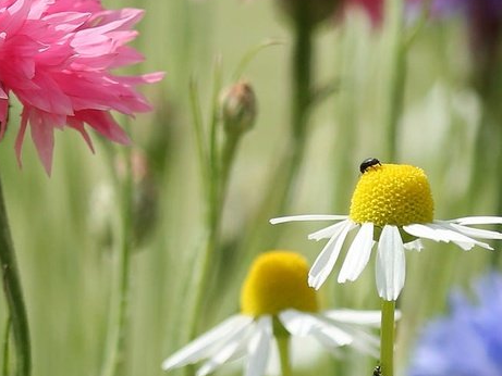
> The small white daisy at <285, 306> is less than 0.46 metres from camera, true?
Yes
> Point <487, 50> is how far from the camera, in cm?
Estimated at 30.4 centimetres.
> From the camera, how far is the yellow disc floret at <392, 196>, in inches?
Close to 7.2 inches.
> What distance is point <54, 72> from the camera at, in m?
It's about 0.192 metres away.
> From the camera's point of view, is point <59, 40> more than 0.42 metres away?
No
